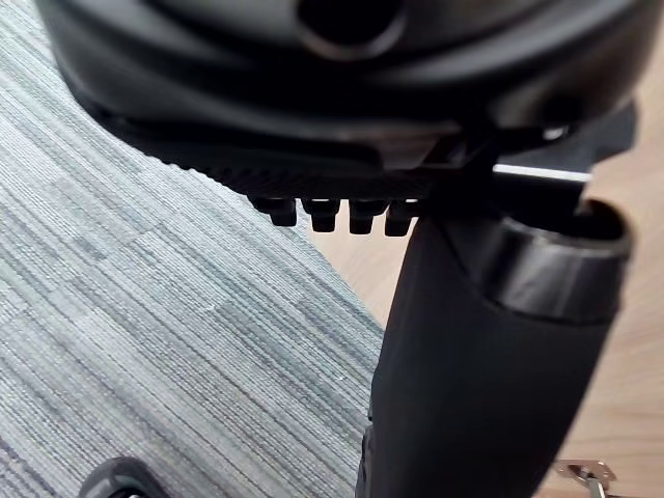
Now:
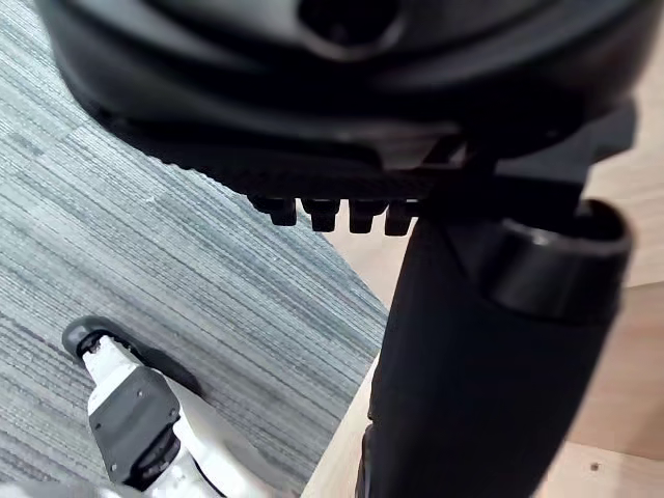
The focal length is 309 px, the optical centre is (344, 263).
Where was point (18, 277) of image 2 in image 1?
[43, 404]
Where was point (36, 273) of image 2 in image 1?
[66, 399]
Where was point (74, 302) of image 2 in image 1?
[101, 439]
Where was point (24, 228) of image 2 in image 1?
[65, 342]
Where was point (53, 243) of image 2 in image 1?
[93, 361]
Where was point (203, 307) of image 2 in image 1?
[253, 450]
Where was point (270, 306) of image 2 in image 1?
[334, 449]
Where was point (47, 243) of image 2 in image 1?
[87, 361]
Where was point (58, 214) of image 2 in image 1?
[107, 326]
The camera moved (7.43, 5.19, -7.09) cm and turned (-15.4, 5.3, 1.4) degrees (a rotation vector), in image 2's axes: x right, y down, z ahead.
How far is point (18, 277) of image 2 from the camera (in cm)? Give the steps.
In image 1: (43, 404)
Lens distortion: small
With the camera's turn undone = (43, 404) rotated by (15.4, -5.3, -1.4) degrees = (15, 329)
Parallax in y = 329 − 277 = 52 px
Pixels from centre = 329 − 263 = 66 px
Depth = (focal length × move down − pixels from centre × move ahead) / parallax = (309 × 5.19 − 66 × (-7.09)) / 52 = (1603.71 − (-467.94)) / 52 = 2071.65 / 52 = 39.8 cm
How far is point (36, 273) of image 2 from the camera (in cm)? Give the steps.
In image 1: (66, 399)
Lens distortion: small
With the camera's turn undone = (66, 399) rotated by (15.4, -5.3, -1.4) degrees = (39, 323)
Parallax in y = 323 − 273 = 50 px
Pixels from centre = 323 − 263 = 60 px
Depth = (focal length × move down − pixels from centre × move ahead) / parallax = (309 × 5.19 − 60 × (-7.09)) / 50 = (1603.71 − (-425.4)) / 50 = 2029.11 / 50 = 40.6 cm
